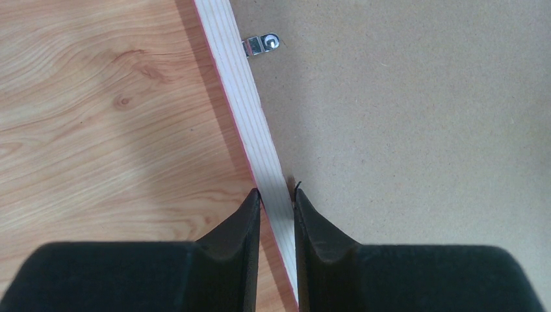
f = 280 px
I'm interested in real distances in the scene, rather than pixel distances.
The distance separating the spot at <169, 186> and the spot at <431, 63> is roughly 6.4 inches.
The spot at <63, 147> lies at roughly 5.1 inches from the camera.
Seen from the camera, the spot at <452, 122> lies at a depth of 6.8 inches.
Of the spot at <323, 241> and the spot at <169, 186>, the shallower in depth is the spot at <323, 241>.
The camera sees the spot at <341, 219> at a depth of 6.7 inches.
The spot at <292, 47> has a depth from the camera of 5.6 inches.
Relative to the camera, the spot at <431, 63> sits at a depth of 6.3 inches.
